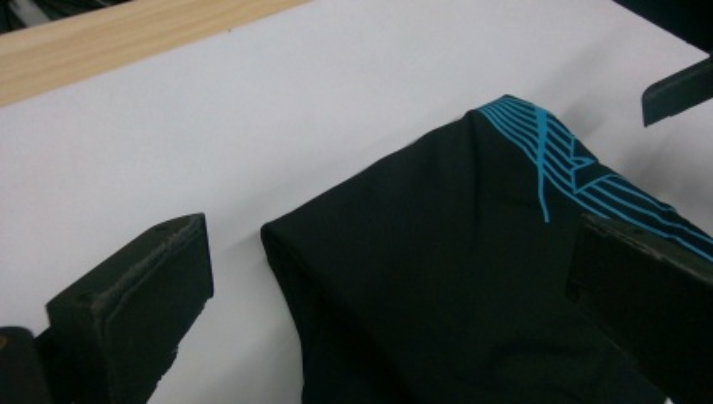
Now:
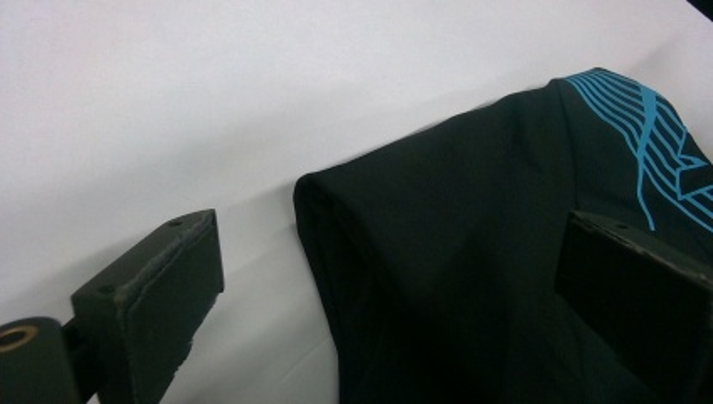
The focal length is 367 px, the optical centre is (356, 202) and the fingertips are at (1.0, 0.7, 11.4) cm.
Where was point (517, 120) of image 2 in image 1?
[433, 151]
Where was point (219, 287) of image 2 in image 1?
[208, 292]
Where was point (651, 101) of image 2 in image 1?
[543, 119]
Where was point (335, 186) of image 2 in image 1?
[285, 230]
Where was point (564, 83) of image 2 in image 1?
[476, 113]
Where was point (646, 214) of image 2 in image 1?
[544, 210]
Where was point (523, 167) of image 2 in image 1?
[433, 189]
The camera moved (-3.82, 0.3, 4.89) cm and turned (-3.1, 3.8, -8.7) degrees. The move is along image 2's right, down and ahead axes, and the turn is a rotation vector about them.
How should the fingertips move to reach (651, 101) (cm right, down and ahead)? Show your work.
Match in image 1: (543, 119)
Lens distortion: small
With the camera's turn undone = (543, 119) rotated by (3.1, -3.8, 8.7) degrees = (527, 128)
Shift in x = 527 - 651 = -124 px
Pixels from centre = 527 - 356 = 171 px
Depth = (focal length * move right - pixels from centre * move ahead) / shift = (367 * (-3.82) - 171 * 4.89) / (-124) = (-1401.94 - 836.19) / (-124) = -2238.13 / (-124) = 18.0 cm
Right of the camera: about 14.7 cm
Down from the camera: about -5.0 cm
Offset = (right, down, depth) - fingertips = (14.7, -5.0, 18.0) - (1.0, 0.7, 11.4) = (13.7, -5.7, 6.6) cm
Would the fingertips close on that exact spot? no
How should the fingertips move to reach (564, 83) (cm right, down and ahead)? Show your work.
Match in image 1: (476, 113)
Lens distortion: small
With the camera's turn undone = (476, 113) rotated by (3.1, -3.8, 8.7) degrees = (464, 111)
Shift in x = 464 - 564 = -100 px
Pixels from centre = 464 - 356 = 108 px
Depth = (focal length * move right - pixels from centre * move ahead) / shift = (367 * (-3.82) - 108 * 4.89) / (-100) = (-1401.94 - 528.12) / (-100) = -1930.06 / (-100) = 19.3 cm
Right of the camera = (x - centre x) * depth / focal length = (564 - 356) * 19.3 / 367 = 10.9 cm
Down from the camera = (y - centre y) * depth / focal length = (83 - 202) * 19.3 / 367 = -6.3 cm
Offset = (right, down, depth) - fingertips = (10.9, -6.3, 19.3) - (1.0, 0.7, 11.4) = (9.9, -7.0, 7.9) cm
Would the fingertips close on that exact spot? no
